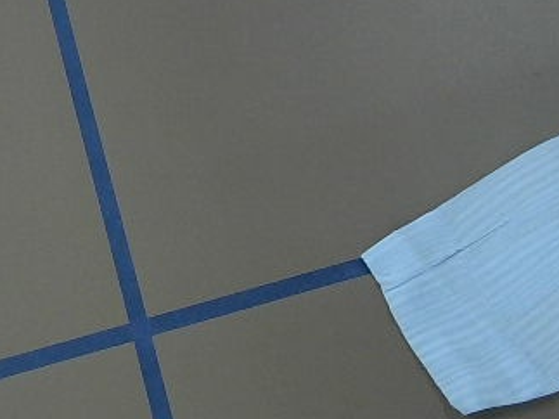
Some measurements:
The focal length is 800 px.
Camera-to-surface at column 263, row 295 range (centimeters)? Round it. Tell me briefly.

Around 44 centimeters.

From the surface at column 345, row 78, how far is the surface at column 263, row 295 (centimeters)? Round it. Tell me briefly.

That's roughly 14 centimeters.

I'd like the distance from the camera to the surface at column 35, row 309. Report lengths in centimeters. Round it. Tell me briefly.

About 43 centimeters.

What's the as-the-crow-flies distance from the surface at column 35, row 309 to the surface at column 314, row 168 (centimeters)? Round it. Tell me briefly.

~17 centimeters

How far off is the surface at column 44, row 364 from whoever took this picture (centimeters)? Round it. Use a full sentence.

The camera is 42 centimeters from the surface at column 44, row 364.

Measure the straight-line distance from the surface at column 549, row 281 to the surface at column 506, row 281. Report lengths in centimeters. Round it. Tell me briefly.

About 2 centimeters.

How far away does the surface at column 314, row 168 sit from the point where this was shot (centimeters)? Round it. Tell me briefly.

It's 46 centimeters away.

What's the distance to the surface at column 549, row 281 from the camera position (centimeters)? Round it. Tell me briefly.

Looks like 44 centimeters.

